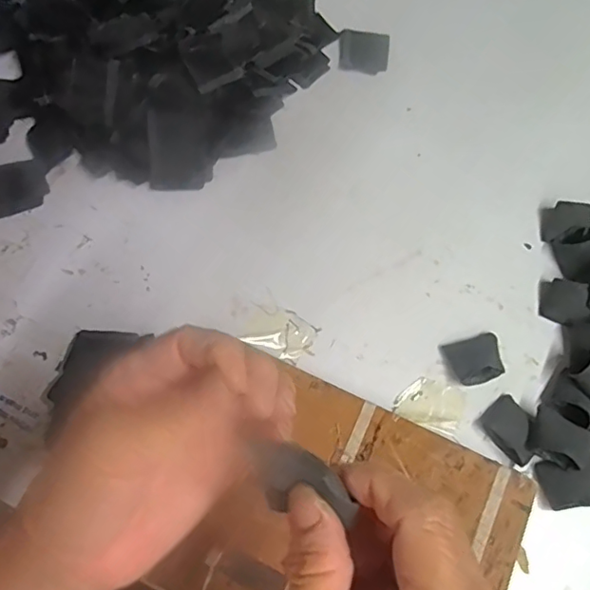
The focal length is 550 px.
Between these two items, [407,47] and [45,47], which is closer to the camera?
[45,47]

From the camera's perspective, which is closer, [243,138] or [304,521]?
[304,521]

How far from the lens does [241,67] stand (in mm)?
502

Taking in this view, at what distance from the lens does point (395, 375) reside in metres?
0.444

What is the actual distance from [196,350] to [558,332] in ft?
1.188

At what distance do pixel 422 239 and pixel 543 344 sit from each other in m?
0.134

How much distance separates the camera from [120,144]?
476mm

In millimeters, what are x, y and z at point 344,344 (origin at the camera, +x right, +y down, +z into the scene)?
(41, 41, 452)

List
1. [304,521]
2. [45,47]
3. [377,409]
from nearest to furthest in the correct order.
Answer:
[304,521] → [377,409] → [45,47]

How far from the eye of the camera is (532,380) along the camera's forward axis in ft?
1.469

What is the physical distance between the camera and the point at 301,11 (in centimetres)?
55.8

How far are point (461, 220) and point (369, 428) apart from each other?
0.689 feet

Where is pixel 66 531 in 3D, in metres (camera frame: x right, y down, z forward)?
(-0.082, 0.085, 0.196)

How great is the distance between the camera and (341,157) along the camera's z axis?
1.685 ft

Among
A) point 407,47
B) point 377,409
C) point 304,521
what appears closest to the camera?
point 304,521

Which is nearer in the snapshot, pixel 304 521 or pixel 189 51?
pixel 304 521

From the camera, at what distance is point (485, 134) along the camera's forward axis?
53.9cm

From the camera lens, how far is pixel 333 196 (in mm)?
501

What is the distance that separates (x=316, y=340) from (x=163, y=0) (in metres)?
0.323

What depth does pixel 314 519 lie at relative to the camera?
0.182 meters

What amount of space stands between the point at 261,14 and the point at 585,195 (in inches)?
13.99

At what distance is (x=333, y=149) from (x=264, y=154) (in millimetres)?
66

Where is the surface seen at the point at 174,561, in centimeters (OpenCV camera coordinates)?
(-8.5, 18.8, 38.8)
